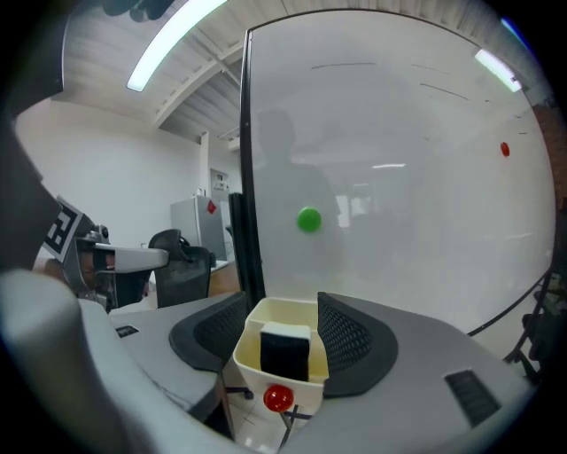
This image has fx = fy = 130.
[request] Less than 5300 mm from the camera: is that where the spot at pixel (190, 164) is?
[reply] yes
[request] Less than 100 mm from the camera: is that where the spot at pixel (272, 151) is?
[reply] no
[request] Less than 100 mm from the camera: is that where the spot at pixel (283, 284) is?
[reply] no
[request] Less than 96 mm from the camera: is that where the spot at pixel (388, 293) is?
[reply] no
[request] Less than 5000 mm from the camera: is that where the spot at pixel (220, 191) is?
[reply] yes
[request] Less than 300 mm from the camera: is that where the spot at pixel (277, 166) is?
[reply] yes
